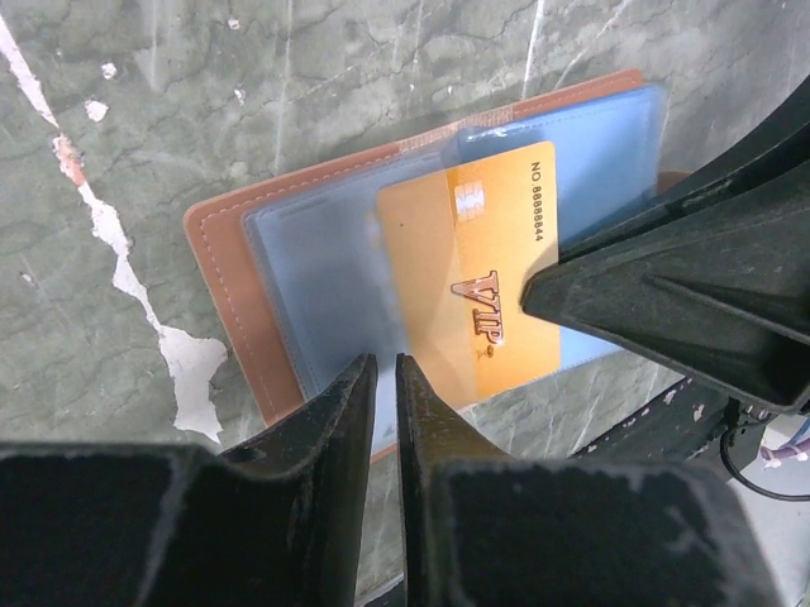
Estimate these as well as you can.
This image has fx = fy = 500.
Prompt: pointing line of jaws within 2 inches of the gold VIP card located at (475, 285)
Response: yes

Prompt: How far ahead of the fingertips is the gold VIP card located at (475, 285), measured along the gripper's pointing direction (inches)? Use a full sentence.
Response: The approach depth from the fingertips to the gold VIP card located at (475, 285) is about 0.8 inches.

